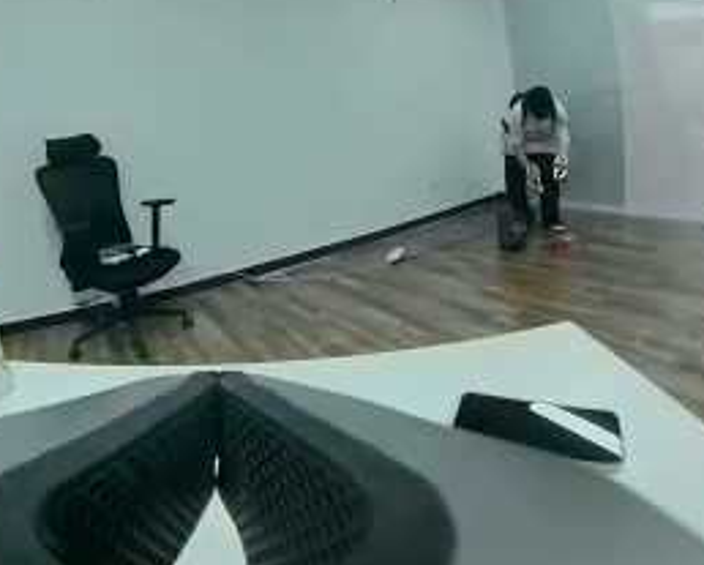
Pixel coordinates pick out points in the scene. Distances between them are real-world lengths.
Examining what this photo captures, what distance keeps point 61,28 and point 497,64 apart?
421.8 cm

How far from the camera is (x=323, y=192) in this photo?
3122mm

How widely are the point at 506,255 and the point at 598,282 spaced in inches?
27.88

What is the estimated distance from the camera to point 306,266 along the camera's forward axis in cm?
317.0

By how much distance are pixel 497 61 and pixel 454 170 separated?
138.4cm

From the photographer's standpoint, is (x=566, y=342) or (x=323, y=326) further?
(x=323, y=326)

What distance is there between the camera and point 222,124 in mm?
2436

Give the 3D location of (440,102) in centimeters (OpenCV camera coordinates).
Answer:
(89.2, -161.0, 367.8)

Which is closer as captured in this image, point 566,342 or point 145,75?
point 566,342

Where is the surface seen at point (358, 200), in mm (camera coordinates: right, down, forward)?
(69, -651, 3365)

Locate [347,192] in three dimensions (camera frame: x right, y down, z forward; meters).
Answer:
(-0.017, -0.703, 3.275)

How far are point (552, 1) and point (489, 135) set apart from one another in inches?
57.86

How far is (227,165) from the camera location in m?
2.550

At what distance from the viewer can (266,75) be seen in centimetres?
253.3

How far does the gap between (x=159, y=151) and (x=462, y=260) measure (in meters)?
2.232

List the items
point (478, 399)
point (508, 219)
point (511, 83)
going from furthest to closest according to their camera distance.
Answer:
point (511, 83), point (508, 219), point (478, 399)

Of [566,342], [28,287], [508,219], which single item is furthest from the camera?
[508,219]

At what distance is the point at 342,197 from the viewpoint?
128.01 inches

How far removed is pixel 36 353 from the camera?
1857 millimetres

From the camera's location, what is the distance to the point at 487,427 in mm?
426

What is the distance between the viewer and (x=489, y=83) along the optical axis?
13.405ft

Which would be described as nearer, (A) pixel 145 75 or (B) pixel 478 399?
(B) pixel 478 399

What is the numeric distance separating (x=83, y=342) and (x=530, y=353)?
2.163 meters
